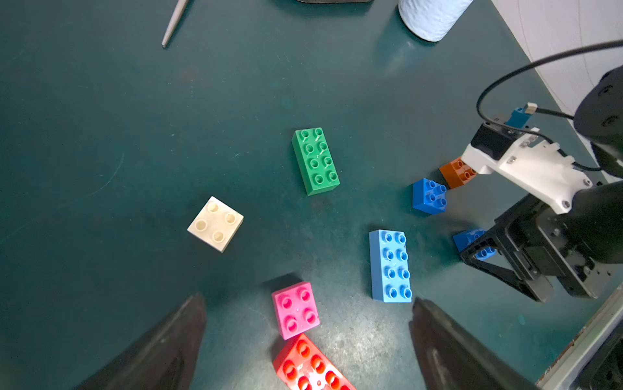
The TCP must translate sideways to align with the pink brick near <295, 309>, by 1.1 cm to the left.
The distance separating the long red brick near <310, 366> from the fingertips is 10.5 cm.
In the photo, the cream brick near <215, 223> is found to the left of the gripper.
Ignoring sideways offset, the pink brick near <295, 309> is ahead of the fingertips along the tool axis by 5.3 cm.
